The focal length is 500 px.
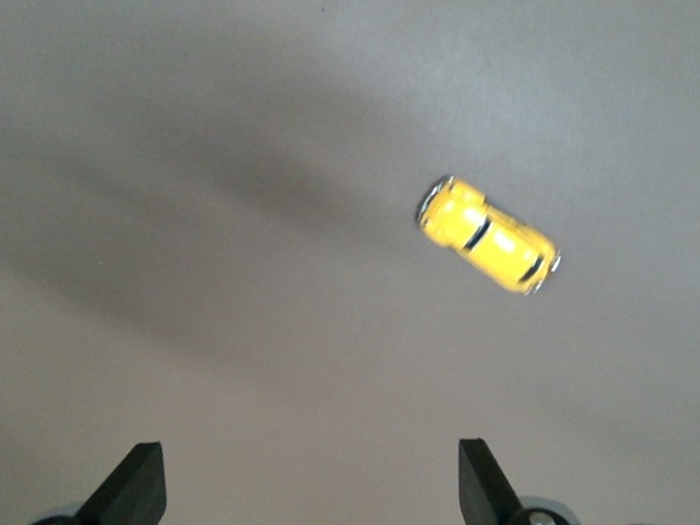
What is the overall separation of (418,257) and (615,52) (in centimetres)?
19.3

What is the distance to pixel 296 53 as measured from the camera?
34.4cm

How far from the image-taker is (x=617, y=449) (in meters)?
0.435

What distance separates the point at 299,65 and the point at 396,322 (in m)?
0.209

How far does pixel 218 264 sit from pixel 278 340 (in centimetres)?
8.1

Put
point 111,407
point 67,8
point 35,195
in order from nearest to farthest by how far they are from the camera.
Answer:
point 67,8
point 35,195
point 111,407

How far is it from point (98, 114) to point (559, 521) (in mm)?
385

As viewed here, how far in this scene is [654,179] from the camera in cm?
35.9

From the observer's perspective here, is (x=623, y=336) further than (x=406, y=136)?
Yes

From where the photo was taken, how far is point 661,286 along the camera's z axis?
1.264 feet

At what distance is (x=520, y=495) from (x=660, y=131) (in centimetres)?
33.1

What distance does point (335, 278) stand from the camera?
0.398 m

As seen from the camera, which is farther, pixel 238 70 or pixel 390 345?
pixel 390 345

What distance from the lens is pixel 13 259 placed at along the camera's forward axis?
0.409m

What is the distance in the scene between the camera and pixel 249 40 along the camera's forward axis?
1.126ft

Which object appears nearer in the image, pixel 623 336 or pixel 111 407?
pixel 623 336

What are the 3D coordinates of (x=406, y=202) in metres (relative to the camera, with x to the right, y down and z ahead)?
(0.042, -0.045, 0.374)

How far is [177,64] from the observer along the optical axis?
1.151 feet

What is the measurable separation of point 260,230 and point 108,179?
0.405 feet

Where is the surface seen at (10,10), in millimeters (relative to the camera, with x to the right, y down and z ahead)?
(-237, -176, 346)

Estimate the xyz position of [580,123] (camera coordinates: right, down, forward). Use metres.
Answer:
(0.161, -0.097, 0.350)

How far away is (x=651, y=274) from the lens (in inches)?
15.06

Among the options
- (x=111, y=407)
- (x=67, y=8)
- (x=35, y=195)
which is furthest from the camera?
(x=111, y=407)
